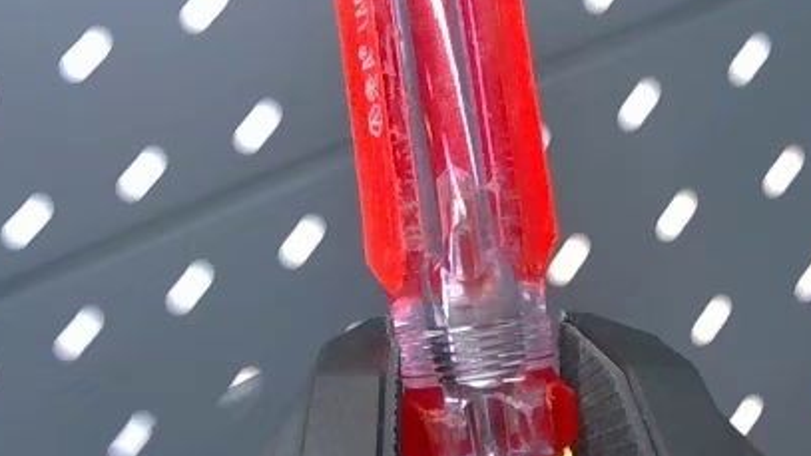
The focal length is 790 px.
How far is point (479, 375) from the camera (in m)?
0.09
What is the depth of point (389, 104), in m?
0.10
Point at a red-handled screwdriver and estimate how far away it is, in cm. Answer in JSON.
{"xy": [429, 66], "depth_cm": 9.4}
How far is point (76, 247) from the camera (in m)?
0.15
